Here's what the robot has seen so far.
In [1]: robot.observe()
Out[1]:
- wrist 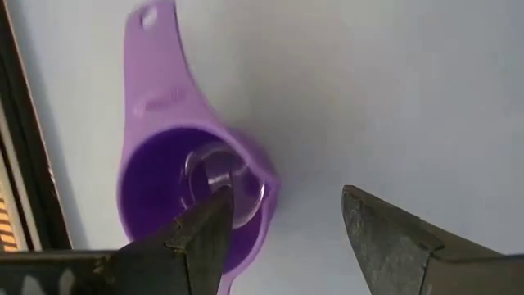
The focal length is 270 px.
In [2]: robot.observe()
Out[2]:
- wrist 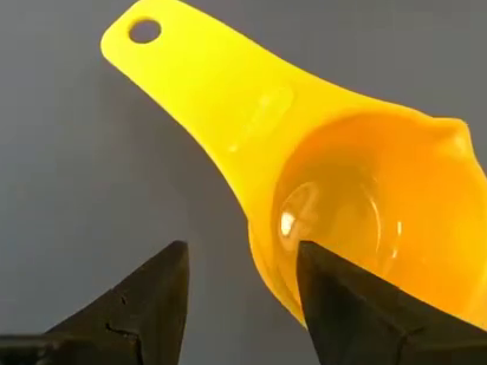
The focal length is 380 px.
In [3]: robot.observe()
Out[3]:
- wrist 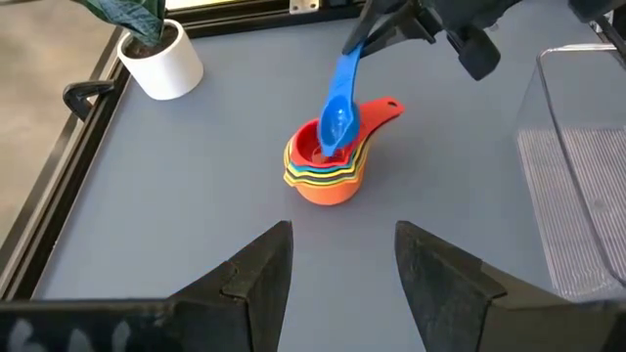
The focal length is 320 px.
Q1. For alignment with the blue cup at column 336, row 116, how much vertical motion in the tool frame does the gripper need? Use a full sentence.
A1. In the wrist camera image, the vertical offset of the blue cup at column 336, row 116 from the gripper's pointing line is 0.8 centimeters up.

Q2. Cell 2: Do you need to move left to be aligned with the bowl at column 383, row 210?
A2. No

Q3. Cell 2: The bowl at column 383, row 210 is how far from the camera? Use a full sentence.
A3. The distance between the lens and the bowl at column 383, row 210 is 12.6 centimeters.

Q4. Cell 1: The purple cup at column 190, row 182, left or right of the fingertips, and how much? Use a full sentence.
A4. The lateral move that lines the hand up with the purple cup at column 190, row 182 is 5.2 centimeters left.

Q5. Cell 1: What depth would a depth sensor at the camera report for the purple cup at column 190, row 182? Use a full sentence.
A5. From where the picture was taken, the purple cup at column 190, row 182 is about 14.8 centimeters away.

